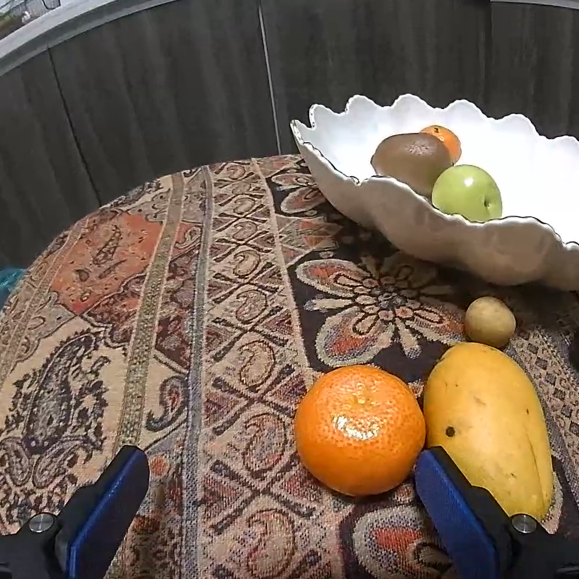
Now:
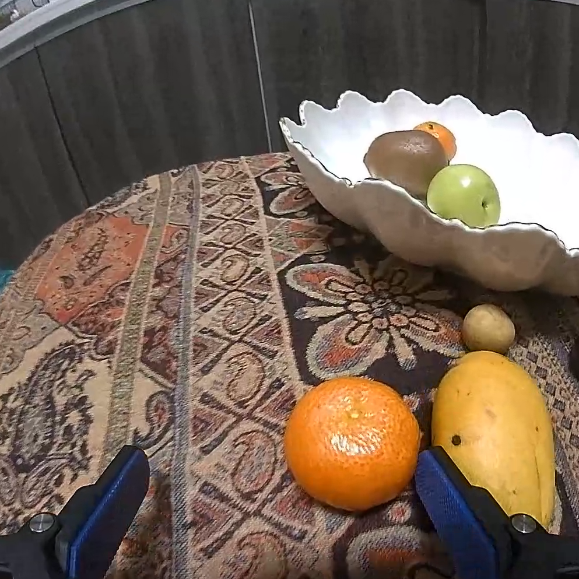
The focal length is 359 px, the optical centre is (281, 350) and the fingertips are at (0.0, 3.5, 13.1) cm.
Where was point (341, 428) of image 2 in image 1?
[347, 414]
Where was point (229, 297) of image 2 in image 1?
[241, 289]
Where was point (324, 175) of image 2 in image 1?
[333, 174]
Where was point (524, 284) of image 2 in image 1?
[523, 278]
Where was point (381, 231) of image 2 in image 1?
[387, 228]
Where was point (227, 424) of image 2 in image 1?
[238, 407]
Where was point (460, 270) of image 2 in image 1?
[461, 265]
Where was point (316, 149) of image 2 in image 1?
[325, 150]
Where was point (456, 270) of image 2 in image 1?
[458, 265]
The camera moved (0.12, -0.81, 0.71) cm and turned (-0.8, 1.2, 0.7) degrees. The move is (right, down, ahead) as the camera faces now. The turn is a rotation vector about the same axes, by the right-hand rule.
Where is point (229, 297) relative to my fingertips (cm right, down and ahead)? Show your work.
Match in image 1: (241, 289)
Lens distortion: small
With the camera's turn undone = (241, 289) rotated by (0.8, -1.2, -0.7) degrees = (232, 284)
Shift in y = 284 − 297 = -13 px
Pixels from centre = 284 − 350 = -66 px
Depth = (focal length × move down − pixels from centre × move ahead) ÷ shift = (359 × (-0.81) − (-66) × 0.71) ÷ (-13) = (-290.79 − (-46.86)) ÷ (-13) = -243.93 ÷ (-13) = 18.8 cm
Right of the camera = (x − centre x) × depth ÷ focal length = (229 − 281) × 18.8 ÷ 359 = -2.7 cm
Down from the camera = (y − centre y) × depth ÷ focal length = (297 − 350) × 18.8 ÷ 359 = -2.8 cm
From the fingertips = (right, down, depth) − fingertips = (-2.7, -2.8, 18.8) − (0.0, 3.5, 13.1) = (-2.7, -6.3, 5.7) cm
Is that point where the fingertips would close? no
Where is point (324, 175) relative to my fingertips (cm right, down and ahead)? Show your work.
Match in image 1: (333, 174)
Lens distortion: too large to triangulate
Depth ≈ 16.2 cm
Right of the camera ≈ 2.1 cm
Down from the camera ≈ -8.7 cm
From the fingertips = (right, down, depth) − fingertips = (2.1, -8.7, 16.2) − (0.0, 3.5, 13.1) = (2.1, -12.2, 3.1) cm
Is that point where the fingertips would close? no
